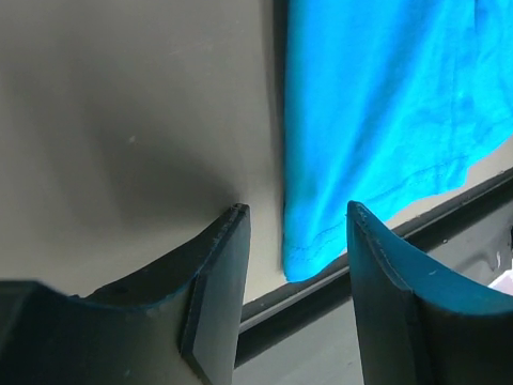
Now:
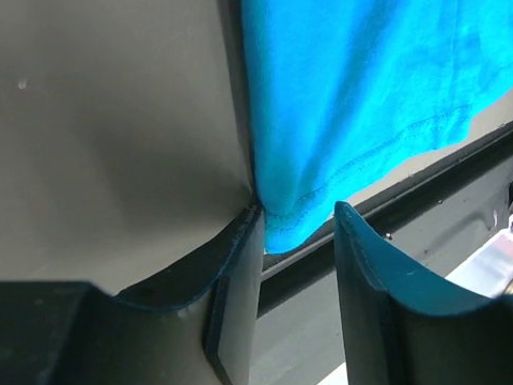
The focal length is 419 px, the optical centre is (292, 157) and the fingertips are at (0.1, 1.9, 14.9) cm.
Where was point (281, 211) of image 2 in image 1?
[303, 244]
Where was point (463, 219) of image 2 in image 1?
[467, 259]
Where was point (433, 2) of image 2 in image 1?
[433, 73]
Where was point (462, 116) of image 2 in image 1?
[460, 165]
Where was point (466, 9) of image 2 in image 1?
[461, 77]
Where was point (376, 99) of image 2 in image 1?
[386, 152]
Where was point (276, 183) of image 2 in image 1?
[300, 221]
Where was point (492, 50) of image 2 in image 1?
[485, 109]
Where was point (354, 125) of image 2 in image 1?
[366, 173]
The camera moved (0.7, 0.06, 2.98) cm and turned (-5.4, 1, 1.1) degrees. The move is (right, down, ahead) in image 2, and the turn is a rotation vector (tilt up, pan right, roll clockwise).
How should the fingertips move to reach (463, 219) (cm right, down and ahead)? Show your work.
Match in image 1: (467, 259)
Lens distortion: small
Without the rotation = (467, 259) rotated by (5.4, -1, -1.1) degrees = (457, 214)
Parallax in x = 457 − 463 = -6 px, too small to triangulate
Depth ≈ 33.0 cm
Right of the camera = (x − centre x) × depth / focal length = (463 − 292) × 33.0 / 419 = 13.5 cm
Down from the camera = (y − centre y) × depth / focal length = (219 − 157) × 33.0 / 419 = 4.9 cm
From the fingertips = (right, down, depth) − fingertips = (13.5, 4.9, 33.0) − (0.1, 1.9, 14.9) = (13.4, 3.0, 18.1) cm
Between the fingers? no
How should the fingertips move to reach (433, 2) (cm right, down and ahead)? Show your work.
Match in image 1: (433, 73)
Lens distortion: small
Without the rotation = (433, 73) rotated by (5.4, -1, -1.1) degrees = (426, 29)
Parallax in y = 29 − 2 = 27 px
Pixels from centre = 29 − 157 = -128 px
Depth = (focal length × move down − pixels from centre × move ahead) / parallax = (419 × 0.06 − (-128) × 2.98) / 27 = (25.14 − (-381.44)) / 27 = 406.58 / 27 = 15.1 cm
Right of the camera = (x − centre x) × depth / focal length = (433 − 292) × 15.1 / 419 = 5.1 cm
Down from the camera = (y − centre y) × depth / focal length = (2 − 157) × 15.1 / 419 = -5.6 cm
From the fingertips = (right, down, depth) − fingertips = (5.1, -5.6, 15.1) − (0.1, 1.9, 14.9) = (5.0, -7.5, 0.2) cm
Between the fingers? no
